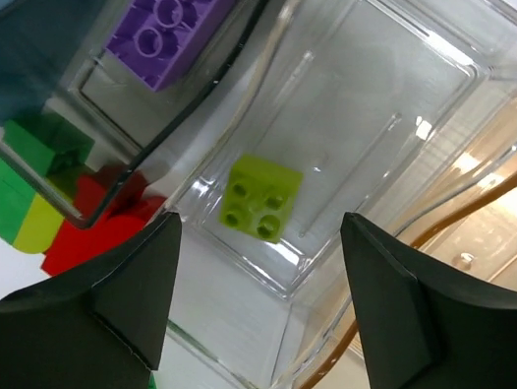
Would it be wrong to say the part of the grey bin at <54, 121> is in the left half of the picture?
no
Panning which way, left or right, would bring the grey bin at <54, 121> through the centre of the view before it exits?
left
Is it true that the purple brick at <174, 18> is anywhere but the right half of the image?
yes
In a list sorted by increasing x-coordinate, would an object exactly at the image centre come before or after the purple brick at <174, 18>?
after
